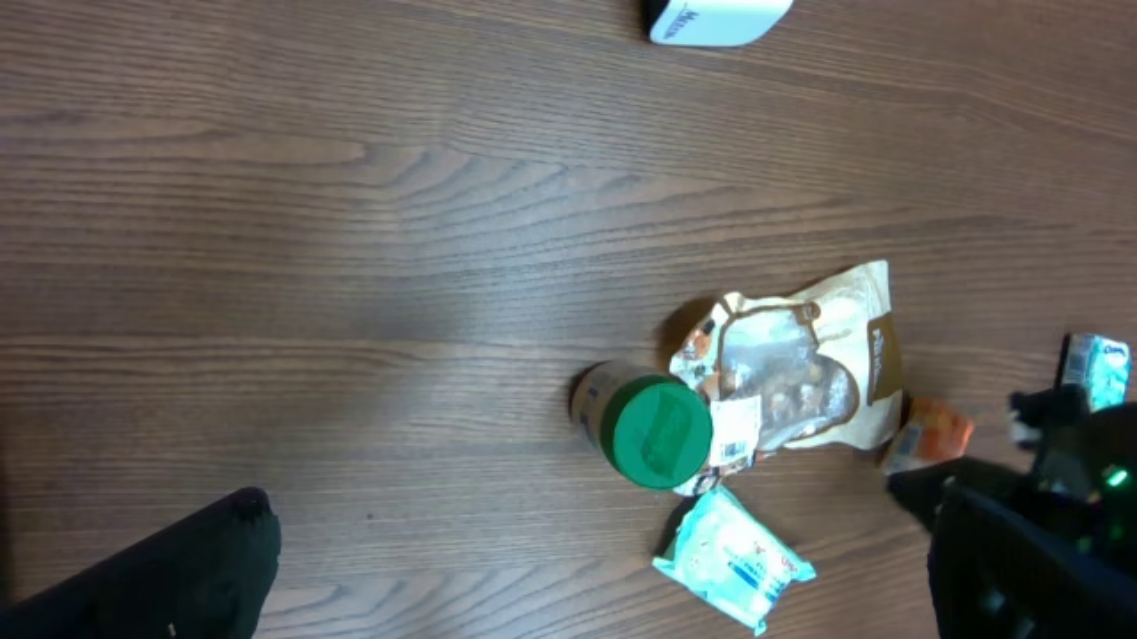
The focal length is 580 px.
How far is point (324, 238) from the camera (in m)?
0.354
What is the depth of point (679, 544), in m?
0.427
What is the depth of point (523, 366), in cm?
39.7
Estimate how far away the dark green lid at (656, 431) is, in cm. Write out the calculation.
Physical span ~ 6.3 cm
Edges: (632, 481), (681, 384)
Span in pixels = sqrt((681 - 632)**2 + (481 - 384)**2) = 109 px
Depth = focal length * physical span / span in pixels = 580 * 6.3 / 109 = 33.5 cm
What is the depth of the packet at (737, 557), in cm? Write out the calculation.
Physical span ~ 7.0 cm
Edges: (703, 597), (764, 528)
Span in pixels = sqrt((764 - 703)**2 + (597 - 528)**2) = 92 px
Depth = focal length * physical span / span in pixels = 580 * 7.0 / 92 = 44.1 cm
